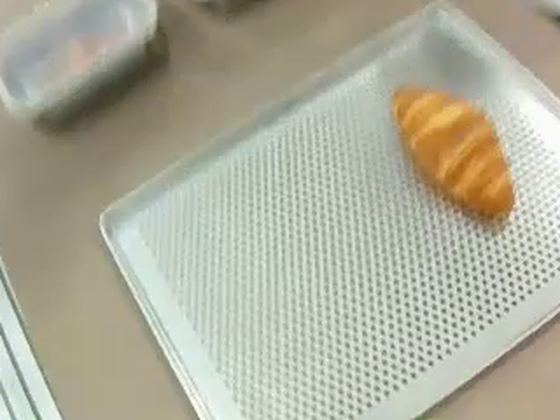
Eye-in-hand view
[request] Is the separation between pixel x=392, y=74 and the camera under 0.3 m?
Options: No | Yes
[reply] No
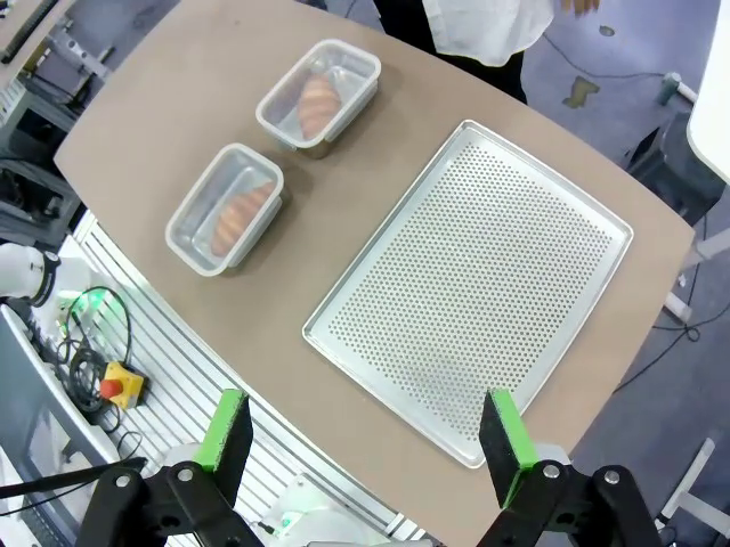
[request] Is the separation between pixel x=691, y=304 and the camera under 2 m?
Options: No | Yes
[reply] Yes
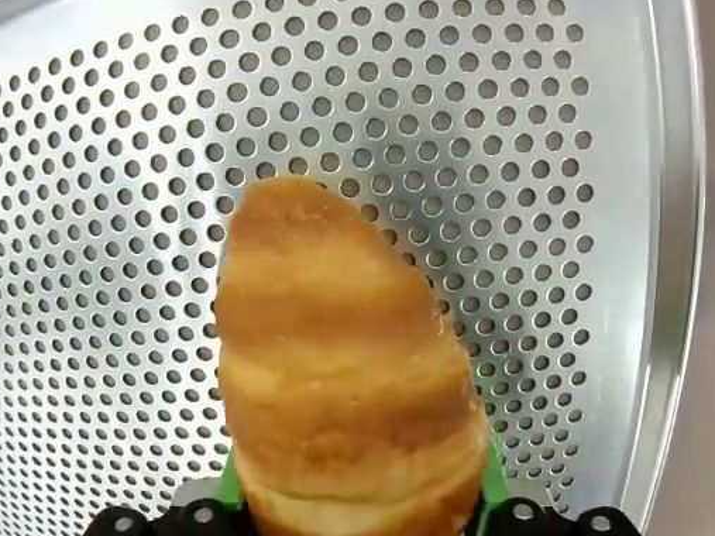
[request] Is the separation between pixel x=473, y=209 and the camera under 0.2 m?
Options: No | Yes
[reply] Yes
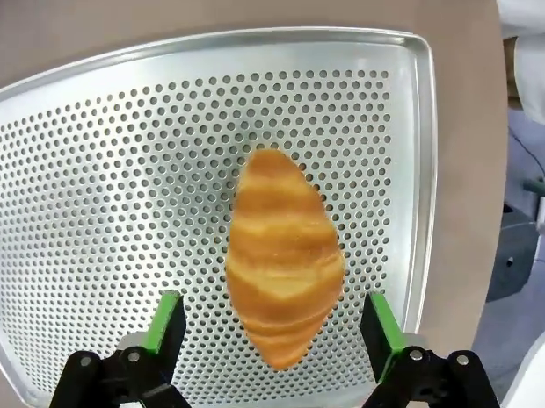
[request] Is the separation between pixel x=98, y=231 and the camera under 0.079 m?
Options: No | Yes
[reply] No
